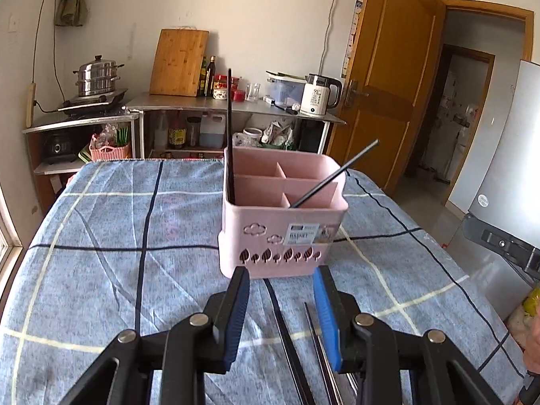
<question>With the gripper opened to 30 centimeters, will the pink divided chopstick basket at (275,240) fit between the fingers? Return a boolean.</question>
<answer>True</answer>
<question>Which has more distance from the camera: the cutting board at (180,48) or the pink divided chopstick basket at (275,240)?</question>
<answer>cutting board</answer>
